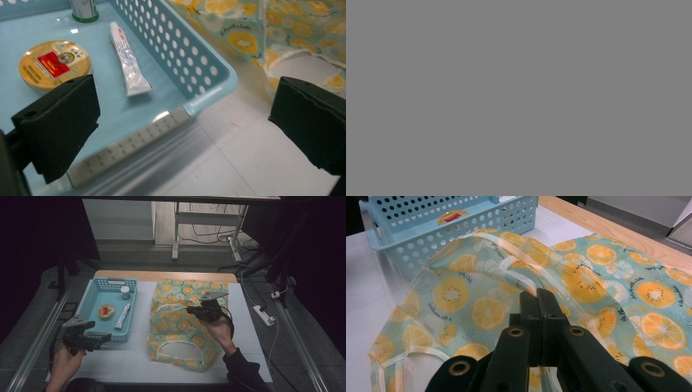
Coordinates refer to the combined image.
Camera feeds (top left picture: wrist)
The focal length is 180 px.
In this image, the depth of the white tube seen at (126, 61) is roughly 223 mm.
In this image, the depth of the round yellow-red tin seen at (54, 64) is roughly 194 mm.
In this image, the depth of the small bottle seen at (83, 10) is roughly 256 mm.
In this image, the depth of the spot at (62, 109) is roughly 61 mm.
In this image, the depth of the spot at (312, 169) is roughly 209 mm.
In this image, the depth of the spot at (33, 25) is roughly 250 mm.
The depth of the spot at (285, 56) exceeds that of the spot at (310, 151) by 247 mm.
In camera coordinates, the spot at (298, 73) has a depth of 297 mm.
